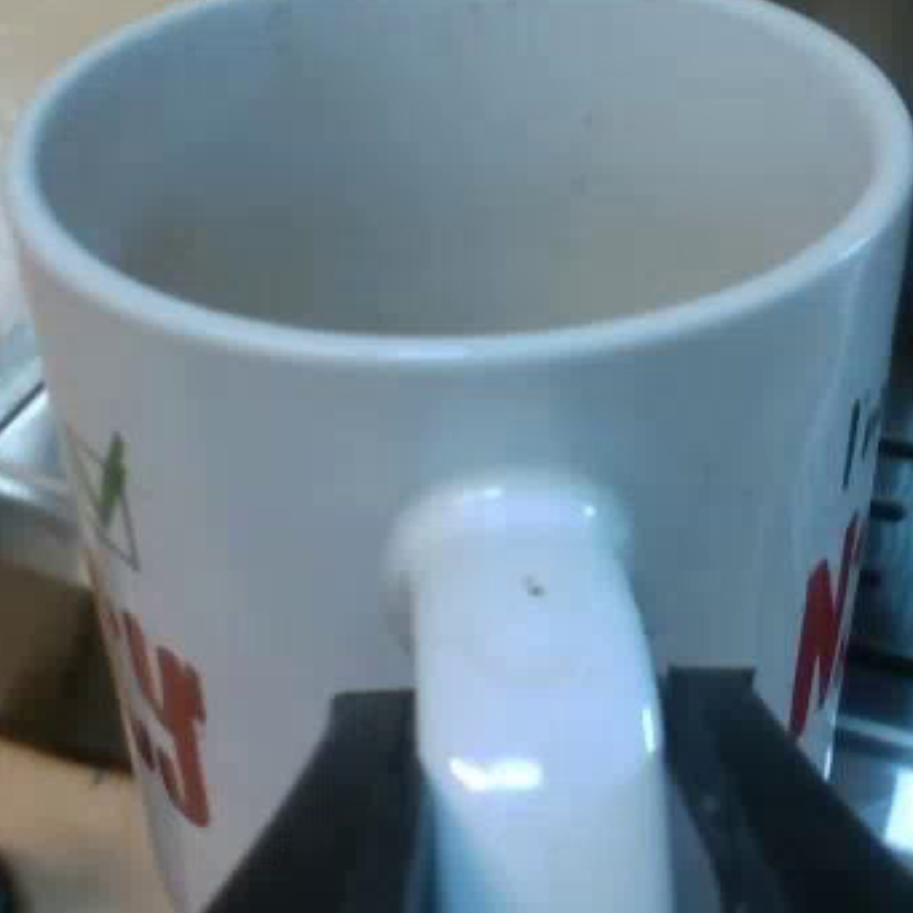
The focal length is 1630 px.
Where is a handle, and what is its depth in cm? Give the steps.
Position in the image: (539, 708)
Edges: (425, 776), (659, 750)
Apparent span = √((659 − 425)² + (776 − 750)²) = 235 px
True span ≈ 1.5 cm
Distance from the camera = focal length × true span ÷ apparent span = 1630 × 1.5 ÷ 235 = 10.4 cm
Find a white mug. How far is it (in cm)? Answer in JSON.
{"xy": [461, 285], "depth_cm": 19.5}
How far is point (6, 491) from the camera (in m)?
0.287
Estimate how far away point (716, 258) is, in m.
0.181
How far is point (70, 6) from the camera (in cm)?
53.9
